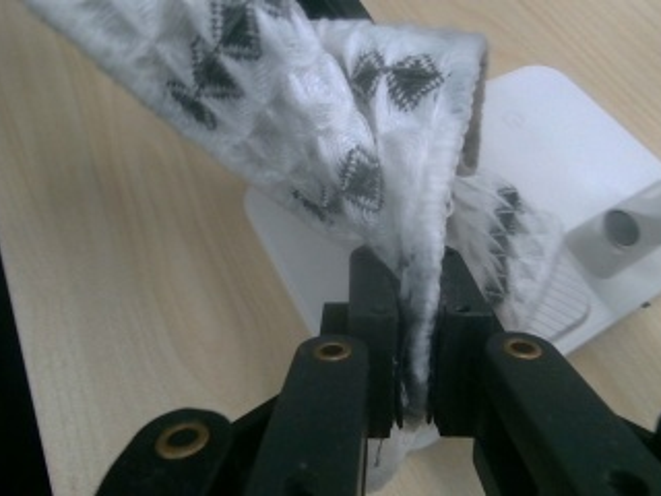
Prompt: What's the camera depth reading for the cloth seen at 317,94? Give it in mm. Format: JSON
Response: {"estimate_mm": 90}

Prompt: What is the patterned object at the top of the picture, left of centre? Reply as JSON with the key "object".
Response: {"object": "cloth"}

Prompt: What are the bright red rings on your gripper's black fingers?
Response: The rings are brass-coloured, not red.

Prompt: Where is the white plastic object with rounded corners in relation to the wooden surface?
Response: The white plastic object is on the wooden surface.

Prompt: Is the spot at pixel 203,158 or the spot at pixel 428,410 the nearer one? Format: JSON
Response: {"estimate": "spot at pixel 428,410"}

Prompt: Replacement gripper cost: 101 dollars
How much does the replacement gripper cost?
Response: 101 dollars

